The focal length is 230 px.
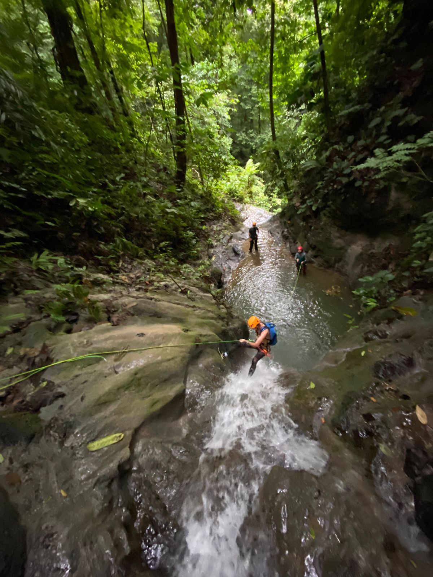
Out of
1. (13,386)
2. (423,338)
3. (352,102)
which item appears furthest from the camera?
(352,102)

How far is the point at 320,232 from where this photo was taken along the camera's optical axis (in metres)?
9.11

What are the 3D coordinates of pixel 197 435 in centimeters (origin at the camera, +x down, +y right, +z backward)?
(184, -24, -294)

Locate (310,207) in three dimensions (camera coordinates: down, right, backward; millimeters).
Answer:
(-3359, 3896, -9695)

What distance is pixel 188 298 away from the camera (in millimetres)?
5672

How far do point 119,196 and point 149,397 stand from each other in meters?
5.49

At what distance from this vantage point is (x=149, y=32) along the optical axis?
894cm

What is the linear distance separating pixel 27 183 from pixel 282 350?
20.4 feet

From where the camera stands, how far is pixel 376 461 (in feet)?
8.20

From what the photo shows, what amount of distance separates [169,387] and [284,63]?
1335cm

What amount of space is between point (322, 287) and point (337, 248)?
1695mm

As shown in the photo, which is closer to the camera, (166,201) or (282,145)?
(166,201)

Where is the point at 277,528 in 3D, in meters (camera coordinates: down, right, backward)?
(2.27, 0.57, -2.22)

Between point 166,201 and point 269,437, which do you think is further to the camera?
point 166,201

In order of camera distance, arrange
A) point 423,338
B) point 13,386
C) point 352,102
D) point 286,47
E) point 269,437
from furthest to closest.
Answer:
point 286,47, point 352,102, point 423,338, point 269,437, point 13,386

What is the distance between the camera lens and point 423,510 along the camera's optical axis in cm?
202

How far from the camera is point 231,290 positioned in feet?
28.9

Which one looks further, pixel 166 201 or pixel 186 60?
pixel 186 60

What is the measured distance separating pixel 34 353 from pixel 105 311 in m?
1.26

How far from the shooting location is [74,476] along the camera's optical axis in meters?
2.00

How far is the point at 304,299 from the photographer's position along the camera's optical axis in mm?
7516

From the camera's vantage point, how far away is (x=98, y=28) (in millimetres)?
6906

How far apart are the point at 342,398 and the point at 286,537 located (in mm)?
1747
